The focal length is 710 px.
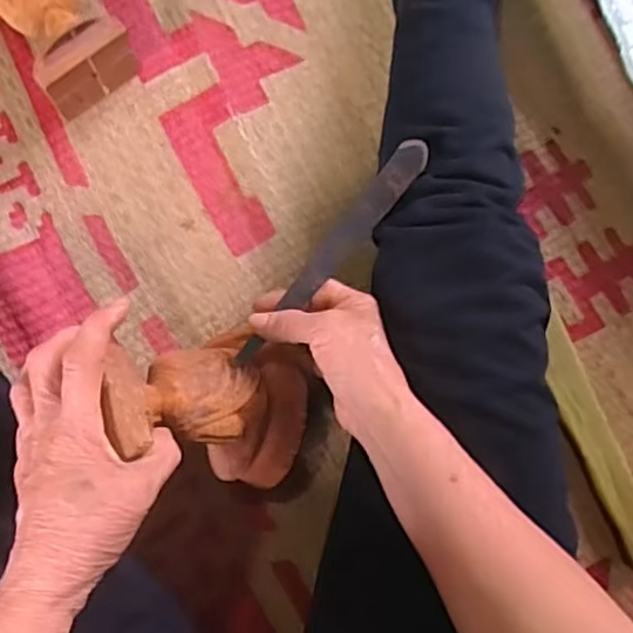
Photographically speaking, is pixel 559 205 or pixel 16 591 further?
pixel 559 205

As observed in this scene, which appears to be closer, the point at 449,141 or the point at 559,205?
the point at 449,141

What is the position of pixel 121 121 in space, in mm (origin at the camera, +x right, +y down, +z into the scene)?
(-164, -164, 595)

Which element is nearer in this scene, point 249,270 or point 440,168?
point 440,168

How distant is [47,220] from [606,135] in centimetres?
48.2

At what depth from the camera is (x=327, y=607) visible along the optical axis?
44.9cm

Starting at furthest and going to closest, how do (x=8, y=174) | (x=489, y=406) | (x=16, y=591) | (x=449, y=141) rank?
(x=8, y=174), (x=449, y=141), (x=489, y=406), (x=16, y=591)

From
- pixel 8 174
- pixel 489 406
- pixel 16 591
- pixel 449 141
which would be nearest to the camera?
pixel 16 591

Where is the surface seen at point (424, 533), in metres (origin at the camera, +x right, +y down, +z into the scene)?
(0.060, 0.121, 0.394)

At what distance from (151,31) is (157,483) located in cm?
40.5

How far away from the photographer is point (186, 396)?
45.0 centimetres

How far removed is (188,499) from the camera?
0.574m

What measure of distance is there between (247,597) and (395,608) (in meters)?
0.170

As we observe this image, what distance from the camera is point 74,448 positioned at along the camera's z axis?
0.374m

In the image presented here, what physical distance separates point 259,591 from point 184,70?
0.436 m

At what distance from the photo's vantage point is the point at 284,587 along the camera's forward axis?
1.856 feet

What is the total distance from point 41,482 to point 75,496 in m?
0.022

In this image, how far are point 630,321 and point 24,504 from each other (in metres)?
0.494

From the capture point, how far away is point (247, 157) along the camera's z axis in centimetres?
60.2

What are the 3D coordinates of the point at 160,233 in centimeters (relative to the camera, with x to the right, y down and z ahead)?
(-13.1, -6.9, 59.2)

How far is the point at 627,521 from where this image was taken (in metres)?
0.568

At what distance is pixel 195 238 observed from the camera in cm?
59.2

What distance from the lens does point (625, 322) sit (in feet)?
1.998
